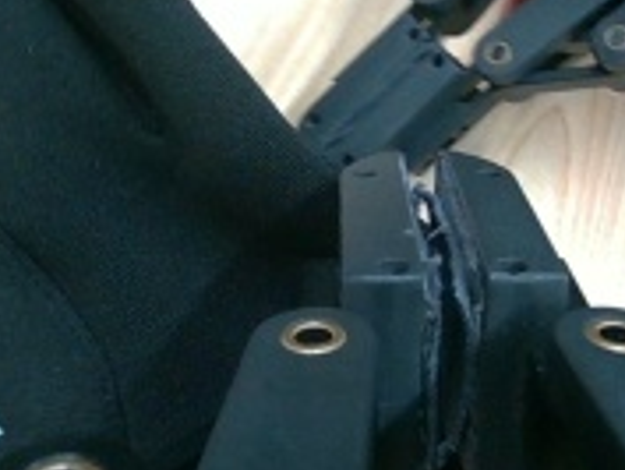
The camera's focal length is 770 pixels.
Query: What distance separates pixel (453, 19) from the camera?
Options: 11.6 inches | 40.1 inches | 21.6 inches | 6.2 inches
Result: 6.2 inches
Query: Report the depth value at pixel (15, 111).
Options: 6.7 inches | 4.2 inches | 10.8 inches | 2.6 inches
Result: 6.7 inches
Query: the camera and pixel (135, 277) less than 3 inches apart?
Options: No | Yes
Result: No
Query: How far away from the viewer does pixel (552, 358) sit?
Options: 4.5 inches | 1.8 inches | 2.9 inches
Result: 2.9 inches
Query: Find which of pixel (160, 189) and pixel (436, 309) lies farther from the camera.
Options: pixel (160, 189) | pixel (436, 309)
Result: pixel (160, 189)
Query: Camera distance of pixel (312, 358)?
Options: 1.8 inches | 2.9 inches | 4.7 inches
Result: 2.9 inches
